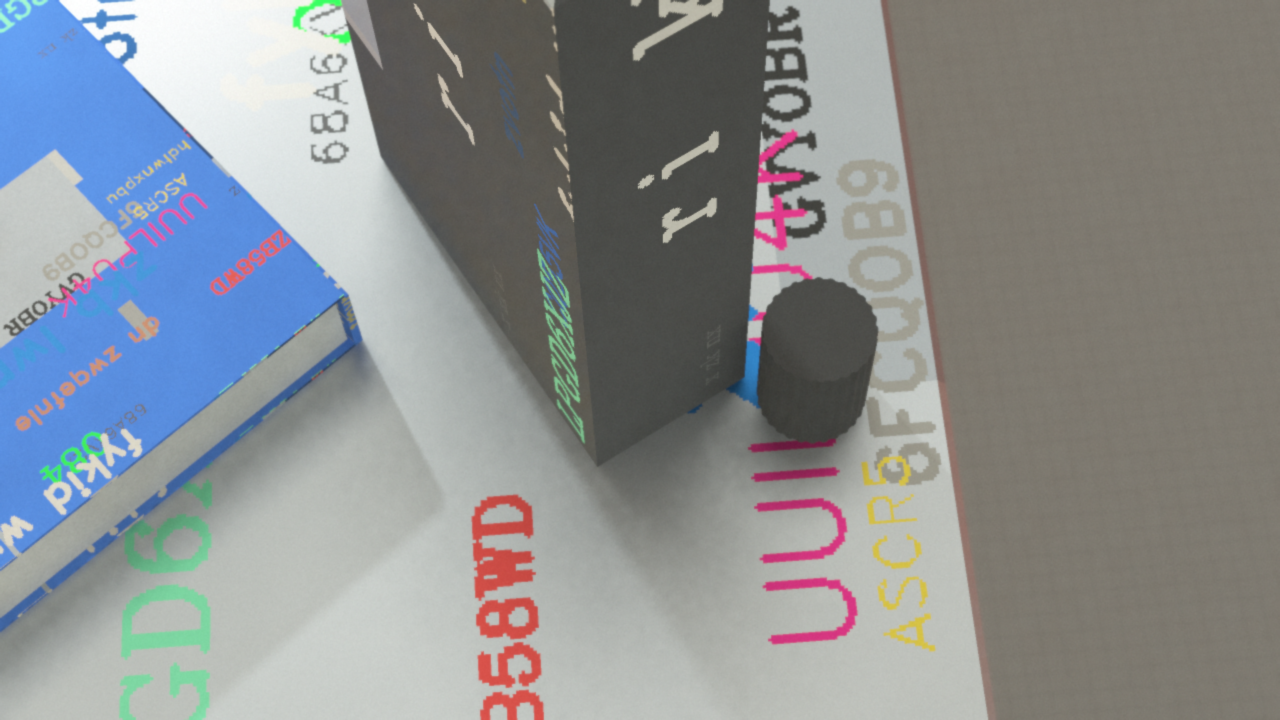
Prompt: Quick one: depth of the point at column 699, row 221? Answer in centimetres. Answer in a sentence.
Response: By my estimate, the point at column 699, row 221 is 36 centimetres from the camera.

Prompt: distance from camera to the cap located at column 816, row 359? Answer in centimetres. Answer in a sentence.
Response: The depth of the cap located at column 816, row 359 is 41 centimetres.

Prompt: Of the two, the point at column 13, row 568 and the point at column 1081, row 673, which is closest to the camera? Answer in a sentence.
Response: In this photo, of the point at column 13, row 568 and the point at column 1081, row 673, the one closer to the camera is the point at column 13, row 568.

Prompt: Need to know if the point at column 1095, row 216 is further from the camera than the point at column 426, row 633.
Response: Yes.

